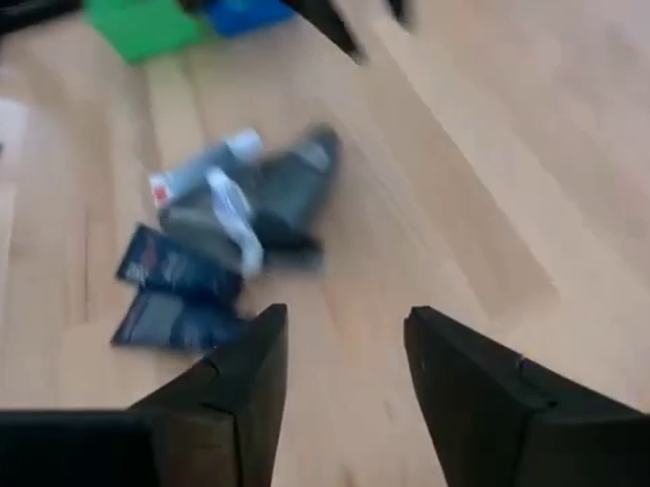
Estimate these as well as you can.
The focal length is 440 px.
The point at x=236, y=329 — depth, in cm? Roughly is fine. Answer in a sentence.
The range from the camera to the point at x=236, y=329 is 26 centimeters.
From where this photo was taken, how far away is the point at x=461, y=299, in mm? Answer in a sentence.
From the viewpoint of this photo, the point at x=461, y=299 is 282 millimeters away.
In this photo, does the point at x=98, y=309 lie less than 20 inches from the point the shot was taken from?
Yep.
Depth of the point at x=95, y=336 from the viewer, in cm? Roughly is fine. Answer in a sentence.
The estimated depth of the point at x=95, y=336 from the camera is 30 centimeters.
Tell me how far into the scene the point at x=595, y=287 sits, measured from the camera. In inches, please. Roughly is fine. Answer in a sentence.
The point at x=595, y=287 appears at a camera distance of 11 inches.
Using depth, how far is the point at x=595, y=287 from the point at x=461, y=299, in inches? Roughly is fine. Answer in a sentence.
The 3D distance between the point at x=595, y=287 and the point at x=461, y=299 comes to 3 inches.
